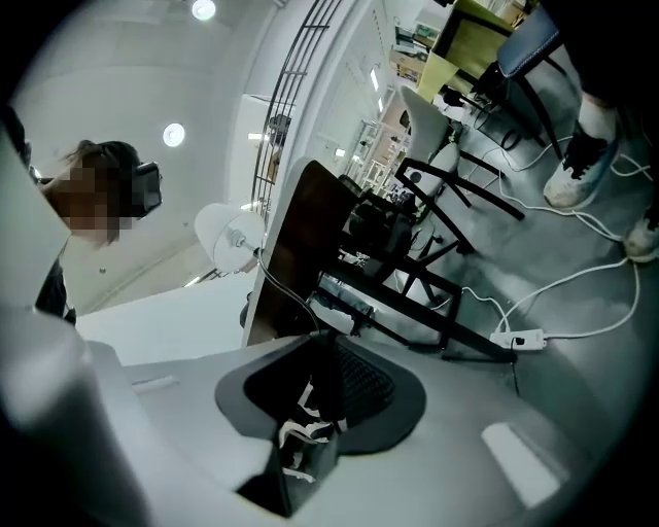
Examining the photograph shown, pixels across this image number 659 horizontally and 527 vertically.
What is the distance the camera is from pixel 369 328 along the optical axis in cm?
160.3

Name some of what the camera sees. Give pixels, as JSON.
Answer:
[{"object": "big white shade", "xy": [224, 235]}, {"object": "dark cord", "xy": [291, 293]}]

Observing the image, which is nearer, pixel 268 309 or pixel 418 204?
pixel 268 309

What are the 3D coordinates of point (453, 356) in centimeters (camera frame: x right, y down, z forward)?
(52.6, 39.8, 48.0)

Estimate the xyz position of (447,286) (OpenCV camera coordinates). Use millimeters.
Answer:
(575, 122, 630)

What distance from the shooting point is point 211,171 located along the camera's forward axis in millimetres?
3273

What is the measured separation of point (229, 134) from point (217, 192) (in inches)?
67.20

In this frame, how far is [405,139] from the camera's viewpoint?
2.059m

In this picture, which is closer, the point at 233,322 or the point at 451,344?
the point at 451,344

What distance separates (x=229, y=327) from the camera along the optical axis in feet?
5.257

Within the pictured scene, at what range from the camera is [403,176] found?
0.604 m

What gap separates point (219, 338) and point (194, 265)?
14.028 feet

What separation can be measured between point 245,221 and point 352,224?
92.6 centimetres

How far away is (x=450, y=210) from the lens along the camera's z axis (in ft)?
3.667

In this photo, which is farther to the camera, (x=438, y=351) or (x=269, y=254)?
(x=438, y=351)

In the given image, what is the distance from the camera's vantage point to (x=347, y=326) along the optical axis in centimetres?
196.8

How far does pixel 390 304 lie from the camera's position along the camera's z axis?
34.2cm

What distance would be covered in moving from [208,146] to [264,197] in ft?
6.470
